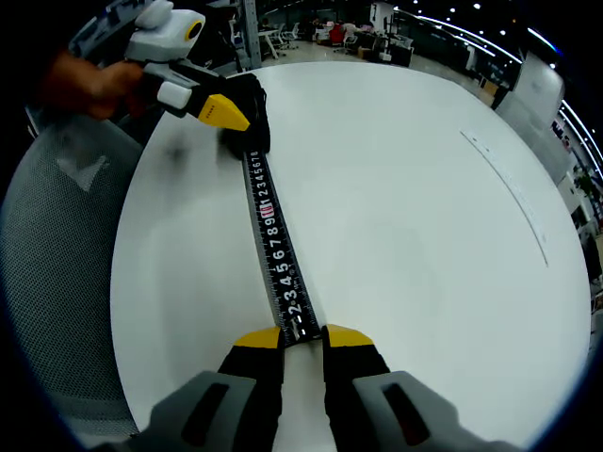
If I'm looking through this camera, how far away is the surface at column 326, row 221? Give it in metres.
0.166 m
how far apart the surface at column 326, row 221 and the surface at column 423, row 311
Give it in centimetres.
11.0 cm
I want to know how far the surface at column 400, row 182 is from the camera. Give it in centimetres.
18.8 cm
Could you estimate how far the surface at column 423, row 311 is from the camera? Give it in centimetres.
12.7 cm
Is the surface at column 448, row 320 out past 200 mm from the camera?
no
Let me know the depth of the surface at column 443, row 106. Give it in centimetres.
31.7 cm
